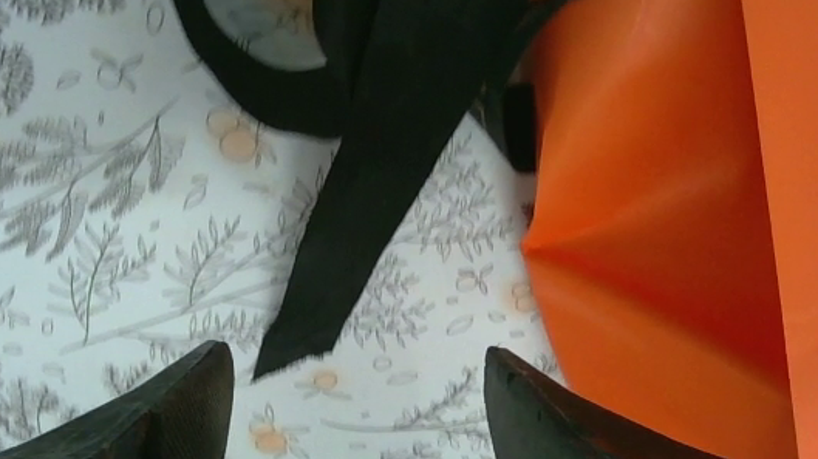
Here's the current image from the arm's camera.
For a grab at the centre of this view, which way would the grab be too far relative to the bright orange paper cone seen at <691, 51>, right or left?

left

For a viewer looking at a mirror reflection of this photo, which item sits on the right-hand side, the bright orange paper cone seen at <691, 51> or the black ribbon seen at <379, 98>?

the black ribbon

